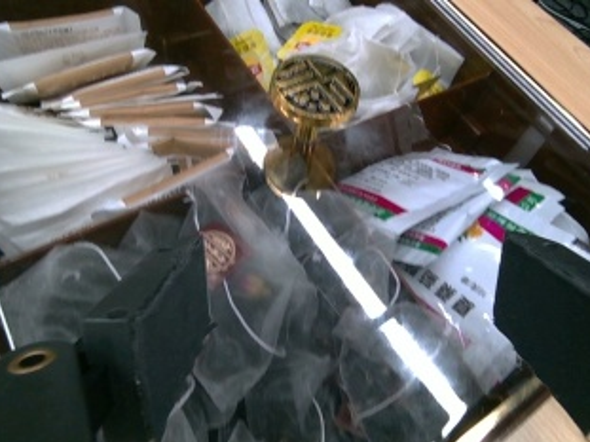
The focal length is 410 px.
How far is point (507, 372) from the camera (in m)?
0.148
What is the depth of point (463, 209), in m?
0.181
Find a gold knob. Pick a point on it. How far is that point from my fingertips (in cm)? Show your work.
Where the fingertips would meet: pixel (350, 251), depth ≈ 11.2 cm
Gold knob: pixel (313, 90), depth ≈ 14.8 cm
Ahead = object depth − fingertip depth = 14.8 − 11.2 = 3.6 cm
Right of the fingertips ≈ -1.0 cm
Down from the fingertips ≈ -5.6 cm
Total distance = √(ahead² + right² + down²) = √(3.6² + (-1.0)² + (-5.6)²) = 6.7 cm
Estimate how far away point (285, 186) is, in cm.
16.4
